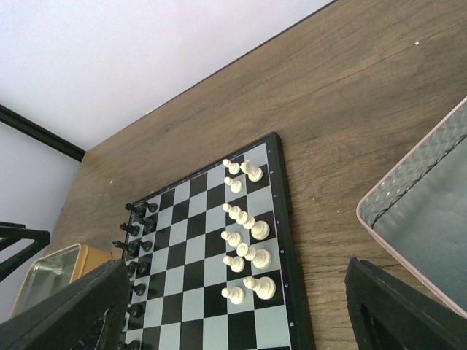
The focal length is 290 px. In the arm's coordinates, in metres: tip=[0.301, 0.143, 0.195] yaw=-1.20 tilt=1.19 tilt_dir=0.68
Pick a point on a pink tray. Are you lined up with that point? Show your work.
Pink tray: pixel (416, 175)
Going straight down, the gripper lands at: (381, 338)
Offset right in the picture ≈ 0.064 m
Offset up in the picture ≈ 0.113 m
Picture right, in the arm's axes = (cos(yaw), sin(yaw)) = (cos(-1.20), sin(-1.20)) = (0.362, -0.932)
Picture up, in the arm's axes = (-sin(yaw), cos(yaw)) = (0.932, 0.362)
Move = offset right × picture right + offset up × picture up = 0.064 × (0.362, -0.932) + 0.113 × (0.932, 0.362) = (0.128, -0.019) m
Target = tip + move = (0.301, 0.143) + (0.128, -0.019) = (0.429, 0.124) m
Distance to move = √(0.128² + (-0.019)²) = 0.129 m
Lined up (within 0.02 m)? 0.129 ≥ 0.02, so no
